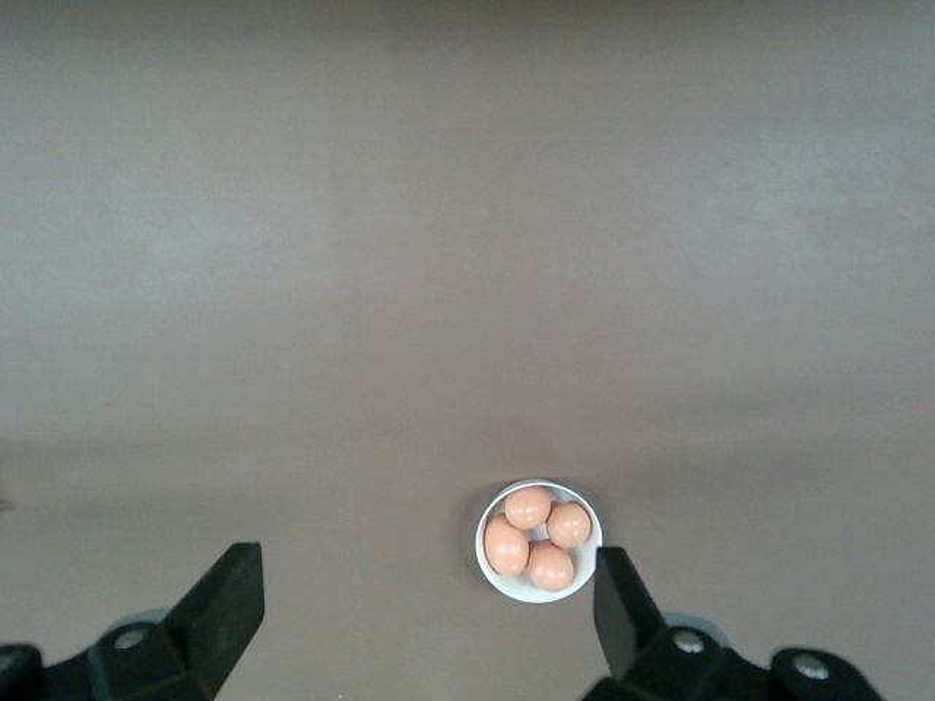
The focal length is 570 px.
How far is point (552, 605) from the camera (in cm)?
58.1
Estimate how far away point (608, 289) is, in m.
0.54
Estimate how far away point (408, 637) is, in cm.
58.7
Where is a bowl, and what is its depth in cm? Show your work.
Pixel: (517, 587)
Edges: (521, 601), (553, 482)
Size in pixels = √((553 − 521)² + (601 − 482)²) = 123 px
Physical size ≈ 11.5 cm
Distance = focal length × physical size ÷ size in pixels = 570 × 11.5 ÷ 123 = 53.3 cm
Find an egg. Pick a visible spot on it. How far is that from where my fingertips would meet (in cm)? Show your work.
Where the fingertips would meet: at (433, 558), depth ≈ 16.4 cm
Egg: at (504, 541), depth ≈ 52.8 cm
Forward = object depth − fingertip depth = 52.8 − 16.4 = 36.4 cm
Right of the fingertips ≈ 4.2 cm
Down from the fingertips ≈ 11.6 cm
Straight-line distance = √(forward² + right² + down²) = √(36.4² + 4.2² + 11.6²) = 38.4 cm
